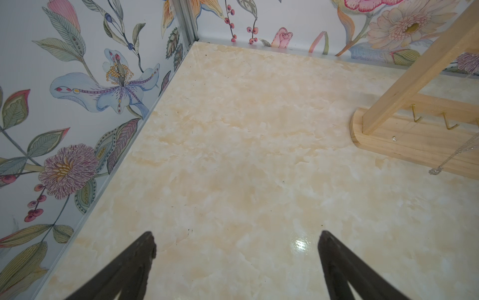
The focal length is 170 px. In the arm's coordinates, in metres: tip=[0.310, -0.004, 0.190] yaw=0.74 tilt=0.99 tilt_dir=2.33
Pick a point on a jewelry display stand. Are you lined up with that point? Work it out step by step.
Jewelry display stand: at (416, 141)
Where the gripper would land if lowered vertically: (241, 246)
Offset right in the image ≈ 0.323 m
Offset up in the image ≈ 0.156 m
Image right, in the arm's axes = (cos(yaw), sin(yaw)) = (cos(0.74), sin(0.74)) = (0.738, 0.674)
Image up, in the arm's axes = (-sin(yaw), cos(yaw)) = (-0.674, 0.738)
Move = offset right × image right + offset up × image up = 0.323 × (0.738, 0.674) + 0.156 × (-0.674, 0.738) = (0.133, 0.333) m
Goal = tip + move = (0.310, -0.004) + (0.133, 0.333) = (0.443, 0.329) m
Length of the move = √(0.133² + 0.333²) = 0.359 m
Lined up (within 0.02 m)? 0.359 ≥ 0.02, so no
